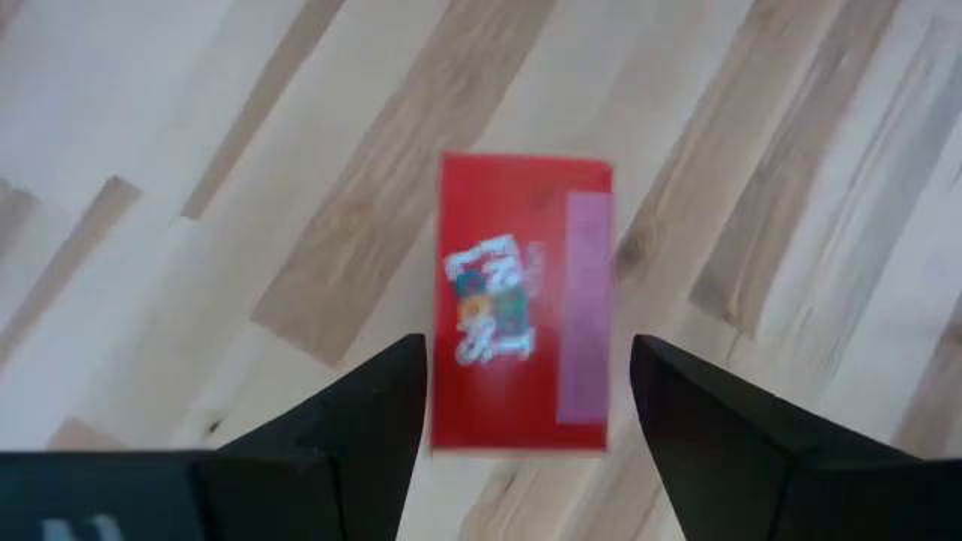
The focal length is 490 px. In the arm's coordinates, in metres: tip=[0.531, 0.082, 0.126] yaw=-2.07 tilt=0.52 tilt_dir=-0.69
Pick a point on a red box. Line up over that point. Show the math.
Red box: pixel (523, 302)
Spot straight below the gripper: (527, 357)
Offset right in the image ≈ -0.001 m
Offset up in the image ≈ 0.013 m
Image right, in the arm's axes = (cos(yaw), sin(yaw)) = (cos(-2.07), sin(-2.07)) = (-0.479, -0.878)
Image up, in the arm's axes = (-sin(yaw), cos(yaw)) = (0.878, -0.479)
Move = offset right × image right + offset up × image up = -0.001 × (-0.479, -0.878) + 0.013 × (0.878, -0.479) = (0.012, -0.005) m
Target = tip + move = (0.531, 0.082) + (0.012, -0.005) = (0.543, 0.077) m
Length of the move = √(0.012² + (-0.005)²) = 0.013 m
Lined up to begin with (within 0.02 m)? 0.013 < 0.02, so yes
